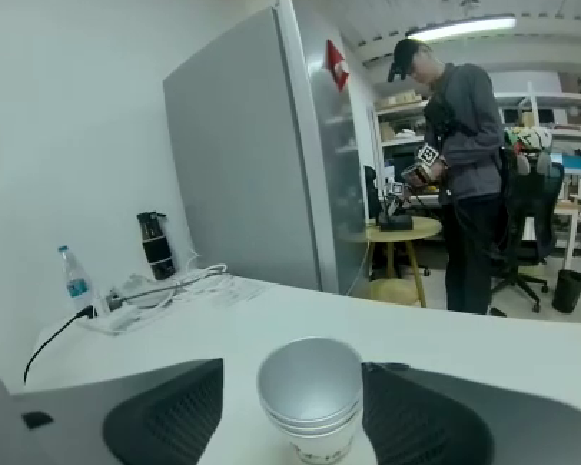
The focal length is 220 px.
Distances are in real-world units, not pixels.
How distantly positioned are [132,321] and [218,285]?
0.25 metres

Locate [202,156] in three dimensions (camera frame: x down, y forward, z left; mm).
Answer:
(-253, 673, 287)

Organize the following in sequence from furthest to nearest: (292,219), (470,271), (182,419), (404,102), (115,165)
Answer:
(404,102) > (470,271) > (115,165) > (292,219) > (182,419)

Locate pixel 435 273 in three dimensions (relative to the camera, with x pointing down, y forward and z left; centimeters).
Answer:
(40.2, 197.0, -151.1)

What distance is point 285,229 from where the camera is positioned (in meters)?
0.59

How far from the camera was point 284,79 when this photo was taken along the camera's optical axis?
1.608ft

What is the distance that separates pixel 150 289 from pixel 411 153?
11.738 feet

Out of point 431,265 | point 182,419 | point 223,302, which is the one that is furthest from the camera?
point 431,265

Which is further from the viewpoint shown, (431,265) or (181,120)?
(431,265)

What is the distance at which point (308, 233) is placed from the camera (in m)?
0.56

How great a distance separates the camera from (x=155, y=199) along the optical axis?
2.538 ft

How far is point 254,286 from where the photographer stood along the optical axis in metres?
0.55

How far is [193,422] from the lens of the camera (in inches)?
2.35

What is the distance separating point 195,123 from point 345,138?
0.50 metres

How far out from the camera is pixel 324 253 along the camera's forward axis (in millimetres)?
538

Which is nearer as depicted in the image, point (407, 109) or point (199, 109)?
point (199, 109)

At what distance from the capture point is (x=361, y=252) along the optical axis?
2.796ft

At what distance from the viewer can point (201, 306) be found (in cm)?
48.4

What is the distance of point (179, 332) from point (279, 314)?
0.21 meters

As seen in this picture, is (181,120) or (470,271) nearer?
(181,120)

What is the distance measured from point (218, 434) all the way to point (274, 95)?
2.171ft

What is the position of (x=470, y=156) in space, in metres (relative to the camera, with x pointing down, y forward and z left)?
(-0.317, 0.699, -0.703)

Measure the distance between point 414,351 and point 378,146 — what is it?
3.08 meters
